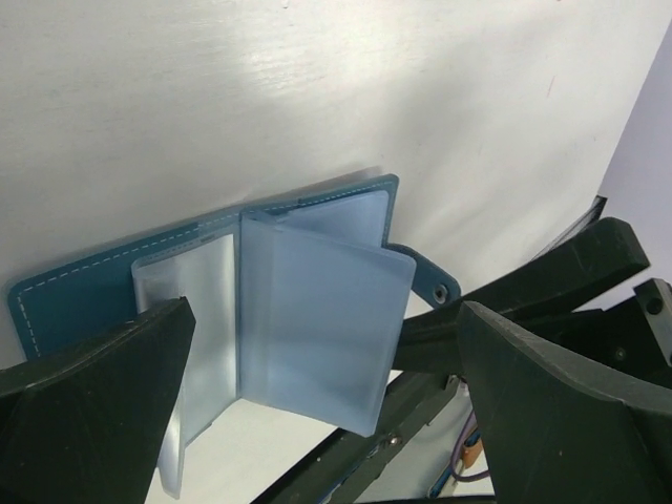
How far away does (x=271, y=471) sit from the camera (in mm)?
285

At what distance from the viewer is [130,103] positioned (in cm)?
12.4

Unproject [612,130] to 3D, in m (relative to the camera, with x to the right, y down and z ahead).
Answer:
(0.329, -0.144, 0.536)

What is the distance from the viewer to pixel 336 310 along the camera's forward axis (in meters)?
0.177

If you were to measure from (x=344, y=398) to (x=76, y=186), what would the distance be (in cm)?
13.1

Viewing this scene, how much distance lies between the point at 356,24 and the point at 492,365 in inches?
5.18

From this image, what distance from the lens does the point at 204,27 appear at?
129 mm

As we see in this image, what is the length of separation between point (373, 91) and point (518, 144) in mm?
188

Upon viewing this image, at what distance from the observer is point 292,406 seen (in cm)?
20.4

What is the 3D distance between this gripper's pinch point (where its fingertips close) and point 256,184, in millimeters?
55

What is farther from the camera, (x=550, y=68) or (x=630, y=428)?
(x=550, y=68)

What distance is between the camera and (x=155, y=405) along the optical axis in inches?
4.77

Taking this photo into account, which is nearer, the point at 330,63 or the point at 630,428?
the point at 630,428

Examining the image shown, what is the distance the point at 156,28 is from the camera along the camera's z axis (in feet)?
0.396

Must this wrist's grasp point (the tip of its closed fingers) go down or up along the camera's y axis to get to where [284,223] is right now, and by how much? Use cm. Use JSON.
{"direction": "up", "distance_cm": 2.9}

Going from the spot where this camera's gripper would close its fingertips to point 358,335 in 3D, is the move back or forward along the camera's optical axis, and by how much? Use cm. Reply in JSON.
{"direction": "forward", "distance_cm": 3.0}

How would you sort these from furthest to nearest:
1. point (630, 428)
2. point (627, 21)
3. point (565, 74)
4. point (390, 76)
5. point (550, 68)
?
point (627, 21) > point (565, 74) > point (550, 68) > point (390, 76) > point (630, 428)

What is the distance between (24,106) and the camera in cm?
10.7

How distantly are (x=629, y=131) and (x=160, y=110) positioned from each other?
67.1 cm

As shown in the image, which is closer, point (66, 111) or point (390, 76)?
point (66, 111)

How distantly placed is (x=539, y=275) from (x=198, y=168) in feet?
0.433

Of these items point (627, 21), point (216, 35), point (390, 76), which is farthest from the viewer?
point (627, 21)

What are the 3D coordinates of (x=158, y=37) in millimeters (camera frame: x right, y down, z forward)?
(-48, -57, 122)

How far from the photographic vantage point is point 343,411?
0.198m

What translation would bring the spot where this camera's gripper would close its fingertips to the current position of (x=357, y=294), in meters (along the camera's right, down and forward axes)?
(0.011, -0.002, 0.022)

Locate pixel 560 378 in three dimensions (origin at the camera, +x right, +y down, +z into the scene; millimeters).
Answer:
(41, 23, 82)

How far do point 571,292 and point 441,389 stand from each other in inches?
13.50
